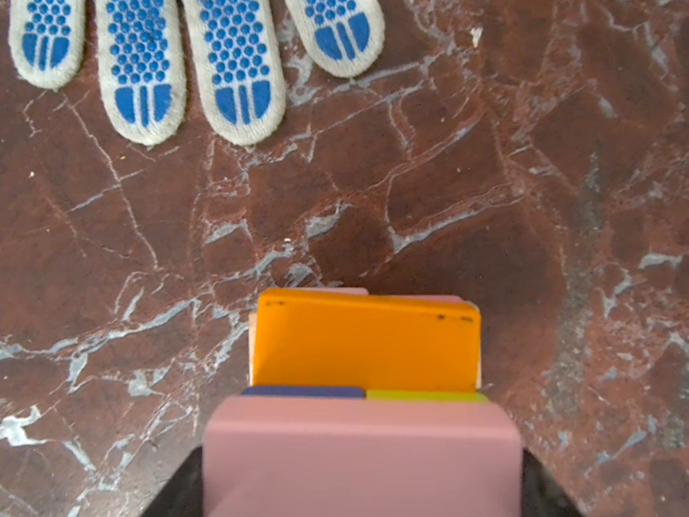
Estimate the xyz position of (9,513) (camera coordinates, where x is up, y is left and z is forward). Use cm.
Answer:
(-8.4, 11.9, 17.1)

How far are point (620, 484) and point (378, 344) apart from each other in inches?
4.45

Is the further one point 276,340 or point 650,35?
point 650,35

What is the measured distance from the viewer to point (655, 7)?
15.1 cm

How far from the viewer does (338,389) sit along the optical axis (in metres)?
0.112

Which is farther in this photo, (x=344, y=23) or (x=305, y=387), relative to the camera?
(x=344, y=23)

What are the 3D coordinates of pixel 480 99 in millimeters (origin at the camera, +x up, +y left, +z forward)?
(54, -49, 155)

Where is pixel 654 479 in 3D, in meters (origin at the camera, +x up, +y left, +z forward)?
(-0.072, -0.109, 0.163)

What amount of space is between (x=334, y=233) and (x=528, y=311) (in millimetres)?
74

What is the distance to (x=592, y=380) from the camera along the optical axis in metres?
0.161

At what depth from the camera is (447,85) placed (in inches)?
6.10

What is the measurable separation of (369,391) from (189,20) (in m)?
0.130

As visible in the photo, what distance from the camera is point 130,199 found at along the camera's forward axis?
0.530 ft

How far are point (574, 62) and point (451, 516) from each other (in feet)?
0.469

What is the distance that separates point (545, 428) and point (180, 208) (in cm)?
14.9

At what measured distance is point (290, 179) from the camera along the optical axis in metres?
0.159

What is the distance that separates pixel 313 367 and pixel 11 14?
0.157 meters

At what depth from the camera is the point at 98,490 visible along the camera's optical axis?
16.9 centimetres

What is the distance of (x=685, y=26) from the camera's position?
0.151 metres

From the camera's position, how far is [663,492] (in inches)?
6.41

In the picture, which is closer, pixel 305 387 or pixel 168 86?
pixel 305 387
